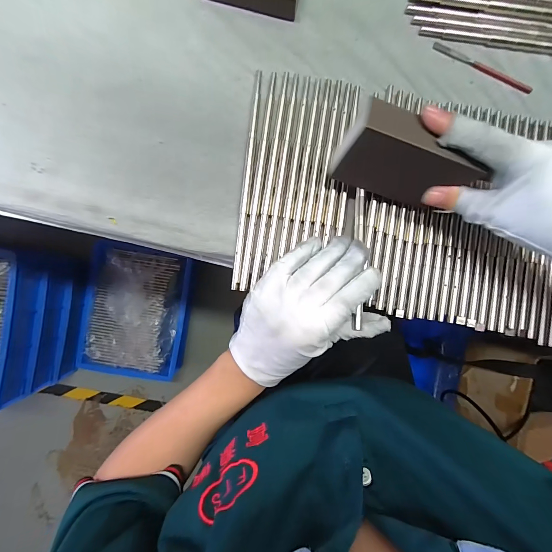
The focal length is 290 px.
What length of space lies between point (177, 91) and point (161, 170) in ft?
0.265

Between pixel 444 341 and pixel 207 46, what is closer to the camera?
pixel 207 46

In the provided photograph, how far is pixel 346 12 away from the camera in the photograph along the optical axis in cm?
28.7

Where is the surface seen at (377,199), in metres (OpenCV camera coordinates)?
(0.099, -0.074, 0.278)

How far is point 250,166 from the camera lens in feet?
0.903

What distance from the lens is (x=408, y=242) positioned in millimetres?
278

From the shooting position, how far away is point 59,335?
89.2 centimetres

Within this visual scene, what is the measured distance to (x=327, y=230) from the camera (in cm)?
27.5

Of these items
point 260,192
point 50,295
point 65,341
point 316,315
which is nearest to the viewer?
point 316,315

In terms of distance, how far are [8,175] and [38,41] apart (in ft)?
0.439

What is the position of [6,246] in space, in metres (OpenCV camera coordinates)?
(-0.650, -0.072, 0.688)

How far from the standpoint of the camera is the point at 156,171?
10.88 inches

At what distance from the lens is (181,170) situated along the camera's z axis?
27.7cm

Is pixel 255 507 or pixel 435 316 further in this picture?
pixel 435 316

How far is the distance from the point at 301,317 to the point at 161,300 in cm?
80.6

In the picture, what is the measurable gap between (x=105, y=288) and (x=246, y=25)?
0.850 metres

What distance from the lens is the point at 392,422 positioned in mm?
213

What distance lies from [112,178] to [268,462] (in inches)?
11.01

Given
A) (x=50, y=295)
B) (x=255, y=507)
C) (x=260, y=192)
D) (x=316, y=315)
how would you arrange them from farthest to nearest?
(x=50, y=295), (x=260, y=192), (x=316, y=315), (x=255, y=507)

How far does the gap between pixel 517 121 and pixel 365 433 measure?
33.4 cm

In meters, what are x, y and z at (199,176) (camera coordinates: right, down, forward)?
(-0.075, -0.097, 0.277)

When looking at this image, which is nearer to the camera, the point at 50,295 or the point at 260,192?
the point at 260,192

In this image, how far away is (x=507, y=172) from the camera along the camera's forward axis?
0.638 feet
